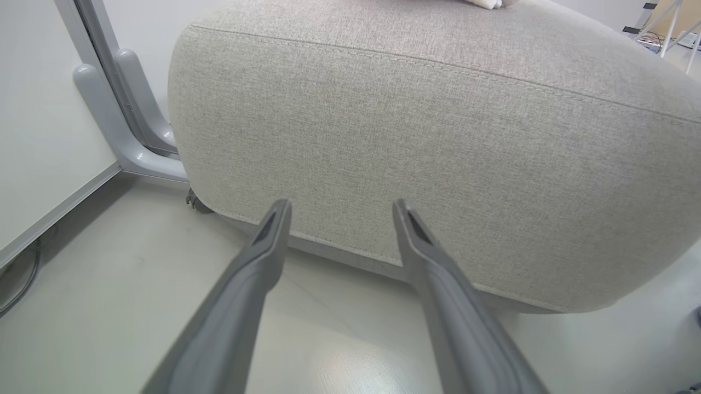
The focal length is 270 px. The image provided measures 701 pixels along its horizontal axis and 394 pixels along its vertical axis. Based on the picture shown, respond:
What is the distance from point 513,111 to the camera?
0.631 feet

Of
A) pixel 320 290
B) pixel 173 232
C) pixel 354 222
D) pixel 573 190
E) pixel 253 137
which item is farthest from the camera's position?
pixel 173 232

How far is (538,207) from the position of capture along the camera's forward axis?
0.701ft

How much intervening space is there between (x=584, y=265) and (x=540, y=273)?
0.036 m

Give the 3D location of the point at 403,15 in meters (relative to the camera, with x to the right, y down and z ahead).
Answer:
(0.046, -0.149, 0.227)

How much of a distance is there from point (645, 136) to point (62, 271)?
69.8 cm

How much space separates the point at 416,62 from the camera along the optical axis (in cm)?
20.2

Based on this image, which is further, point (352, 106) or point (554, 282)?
point (554, 282)

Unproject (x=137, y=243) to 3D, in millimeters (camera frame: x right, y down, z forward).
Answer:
(-352, 91, 435)

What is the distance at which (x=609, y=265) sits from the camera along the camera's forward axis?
8.92 inches

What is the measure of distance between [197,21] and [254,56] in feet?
0.301

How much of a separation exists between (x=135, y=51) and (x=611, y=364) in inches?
35.02

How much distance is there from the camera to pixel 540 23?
0.231 m

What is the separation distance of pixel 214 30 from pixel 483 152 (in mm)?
257

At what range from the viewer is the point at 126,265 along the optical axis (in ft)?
1.329

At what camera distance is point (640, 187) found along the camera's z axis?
0.187 meters

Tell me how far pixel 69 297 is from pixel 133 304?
9.4 centimetres

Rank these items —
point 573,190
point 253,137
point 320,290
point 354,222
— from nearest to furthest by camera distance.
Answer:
point 573,190 → point 253,137 → point 354,222 → point 320,290

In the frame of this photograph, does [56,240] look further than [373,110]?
Yes

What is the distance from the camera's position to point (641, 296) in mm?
431

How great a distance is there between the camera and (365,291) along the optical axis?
411 millimetres

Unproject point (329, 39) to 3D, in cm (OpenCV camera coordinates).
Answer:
(-1.6, -12.2, 21.6)

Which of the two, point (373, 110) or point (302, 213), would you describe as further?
point (302, 213)
